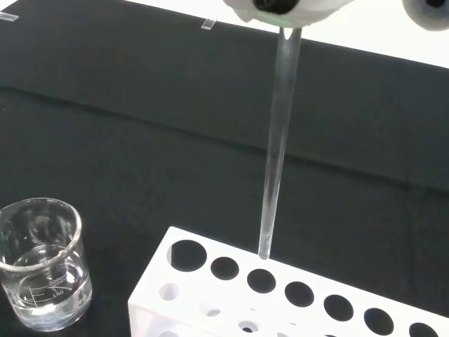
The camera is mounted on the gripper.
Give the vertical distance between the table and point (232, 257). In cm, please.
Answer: 8.5
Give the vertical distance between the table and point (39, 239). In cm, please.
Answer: 5.4
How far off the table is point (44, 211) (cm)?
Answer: 8.5
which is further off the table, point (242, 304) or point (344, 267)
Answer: point (242, 304)
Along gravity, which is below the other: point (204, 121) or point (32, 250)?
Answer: point (204, 121)
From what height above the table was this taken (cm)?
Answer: 36.3
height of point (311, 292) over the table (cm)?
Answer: 8.1
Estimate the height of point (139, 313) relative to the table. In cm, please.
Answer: 7.1
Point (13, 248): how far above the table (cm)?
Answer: 6.0
